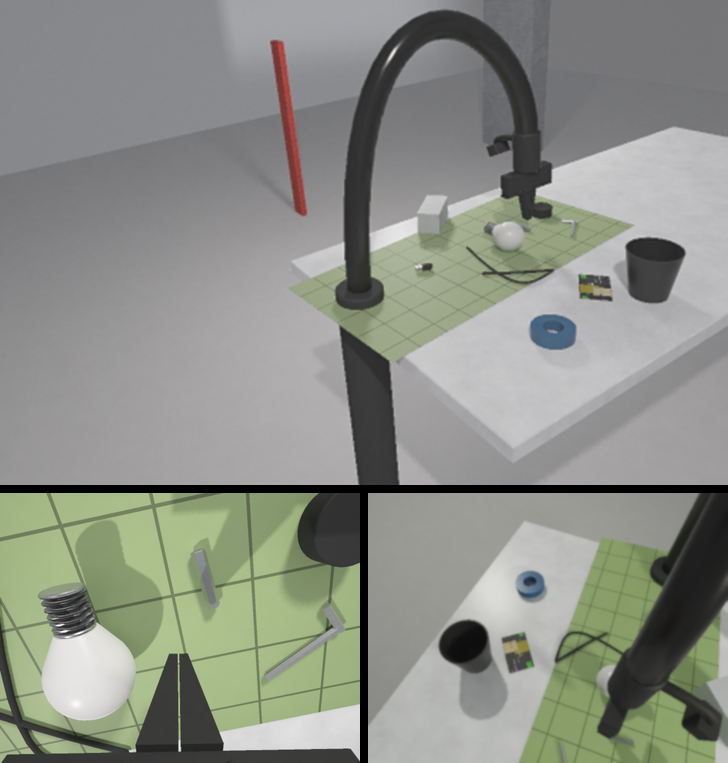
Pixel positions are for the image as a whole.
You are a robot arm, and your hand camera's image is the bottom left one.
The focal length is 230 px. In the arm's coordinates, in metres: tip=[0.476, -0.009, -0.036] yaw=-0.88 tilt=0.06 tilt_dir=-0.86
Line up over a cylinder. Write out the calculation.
Cylinder: at (331, 529)
Spot straight below the gripper: (174, 630)
Offset right in the picture ≈ 0.093 m
Offset up in the picture ≈ 0.073 m
Picture right, in the arm's axes = (cos(yaw), sin(yaw)) = (cos(-0.88), sin(-0.88)) = (0.637, -0.771)
Picture up, in the arm's axes = (-sin(yaw), cos(yaw)) = (0.771, 0.637)
Move = offset right · picture right + offset up · picture up = 0.093 · (0.637, -0.771) + 0.073 · (0.771, 0.637) = (0.116, -0.025) m
New position = tip + move = (0.476, -0.009) + (0.116, -0.025) = (0.592, -0.034) m
Length of the move = √(0.116² + (-0.025)²) = 0.119 m
Already lined up (within 0.02 m)? 0.119 ≥ 0.02, so no
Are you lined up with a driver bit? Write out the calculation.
Driver bit: at (205, 578)
Spot straight below the gripper: (174, 630)
Offset right in the picture ≈ 0.021 m
Offset up in the picture ≈ 0.043 m
Picture right, in the arm's axes = (cos(yaw), sin(yaw)) = (cos(-0.88), sin(-0.88)) = (0.637, -0.771)
Picture up, in the arm's axes = (-sin(yaw), cos(yaw)) = (0.771, 0.637)
Move = offset right · picture right + offset up · picture up = 0.021 · (0.637, -0.771) + 0.043 · (0.771, 0.637) = (0.047, 0.011) m
New position = tip + move = (0.476, -0.009) + (0.047, 0.011) = (0.523, 0.002) m
Length of the move = √(0.047² + 0.011²) = 0.048 m
Lined up (within 0.02 m)? 0.048 ≥ 0.02, so no
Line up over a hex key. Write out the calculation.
Hex key: at (312, 644)
Spot straight below the gripper: (174, 630)
Offset right in the picture ≈ 0.112 m
Offset up in the picture ≈ -0.015 m
Picture right, in the arm's axes = (cos(yaw), sin(yaw)) = (cos(-0.88), sin(-0.88)) = (0.637, -0.771)
Picture up, in the arm's axes = (-sin(yaw), cos(yaw)) = (0.771, 0.637)
Move = offset right · picture right + offset up · picture up = 0.112 · (0.637, -0.771) + (-0.015) · (0.771, 0.637) = (0.060, -0.096) m
New position = tip + move = (0.476, -0.009) + (0.060, -0.096) = (0.536, -0.105) m
Length of the move = √(0.060² + (-0.096)²) = 0.113 m
Already lined up (within 0.02 m)? 0.113 ≥ 0.02, so no
